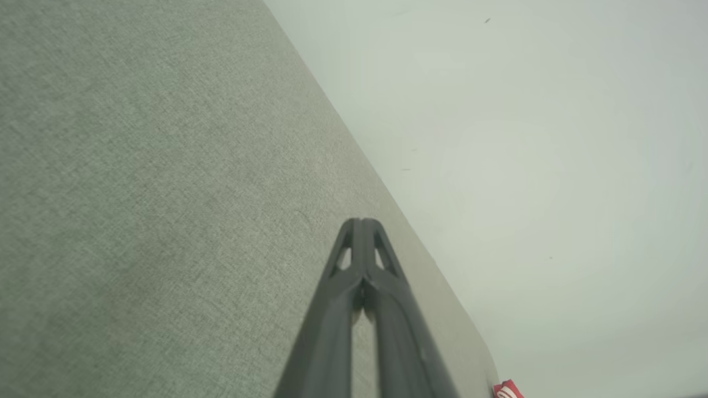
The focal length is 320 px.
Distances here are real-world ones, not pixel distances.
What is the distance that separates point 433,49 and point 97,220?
566mm

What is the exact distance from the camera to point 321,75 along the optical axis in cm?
60.2

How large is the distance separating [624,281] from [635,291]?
53 mm

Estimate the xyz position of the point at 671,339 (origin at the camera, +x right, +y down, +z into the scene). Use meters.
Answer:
(0.886, 0.391, 0.828)

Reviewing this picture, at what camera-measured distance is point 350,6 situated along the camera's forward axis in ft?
1.786

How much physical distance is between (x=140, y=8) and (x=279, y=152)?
0.133m

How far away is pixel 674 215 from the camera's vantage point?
0.665 metres

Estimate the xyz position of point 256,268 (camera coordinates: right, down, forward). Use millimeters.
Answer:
(-61, 44, 197)

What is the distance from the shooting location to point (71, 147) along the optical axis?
137 millimetres

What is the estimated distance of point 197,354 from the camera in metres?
0.148

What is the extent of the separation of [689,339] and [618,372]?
0.223 m

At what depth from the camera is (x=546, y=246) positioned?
74.5 centimetres

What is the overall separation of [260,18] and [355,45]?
0.718 ft

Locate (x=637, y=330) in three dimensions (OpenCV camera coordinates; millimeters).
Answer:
(794, 367, 844)

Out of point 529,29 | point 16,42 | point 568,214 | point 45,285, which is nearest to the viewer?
point 45,285

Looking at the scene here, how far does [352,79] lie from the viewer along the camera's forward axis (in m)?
0.602

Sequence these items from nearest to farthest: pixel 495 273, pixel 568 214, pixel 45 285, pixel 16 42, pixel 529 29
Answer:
pixel 45 285
pixel 16 42
pixel 529 29
pixel 568 214
pixel 495 273

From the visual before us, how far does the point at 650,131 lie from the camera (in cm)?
59.1

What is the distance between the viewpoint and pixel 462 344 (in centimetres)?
50.6

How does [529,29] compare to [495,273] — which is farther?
[495,273]

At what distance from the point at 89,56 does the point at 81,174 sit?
7.0 centimetres

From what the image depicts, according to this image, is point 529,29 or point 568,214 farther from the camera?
point 568,214

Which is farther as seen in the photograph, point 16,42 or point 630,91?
point 630,91
